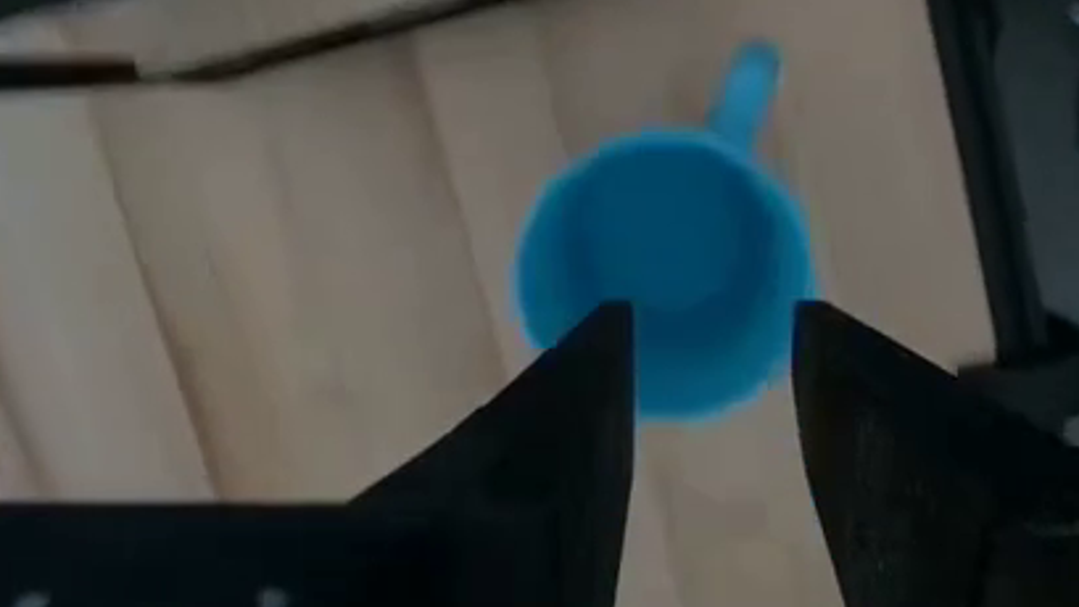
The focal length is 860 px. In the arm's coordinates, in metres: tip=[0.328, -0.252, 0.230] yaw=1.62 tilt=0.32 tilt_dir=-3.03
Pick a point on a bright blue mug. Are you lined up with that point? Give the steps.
Bright blue mug: pixel (663, 267)
Where the gripper would land: (691, 239)
Error right in the image ≈ -0.009 m
Error up in the image ≈ -0.010 m
Image right, in the arm's axes = (cos(yaw), sin(yaw)) = (cos(1.62), sin(1.62)) = (-0.049, 0.999)
Image up, in the arm's axes = (-sin(yaw), cos(yaw)) = (-0.999, -0.049)
Move = error right × image right + error up × image up = -0.009 × (-0.049, 0.999) + (-0.010) × (-0.999, -0.049) = (0.010, -0.009) m
Target = tip + move = (0.328, -0.252) + (0.010, -0.009) = (0.338, -0.261) m
Distance to move = √(0.010² + (-0.009)²) = 0.013 m
Lined up (within 0.02 m)? 0.013 < 0.02, so yes
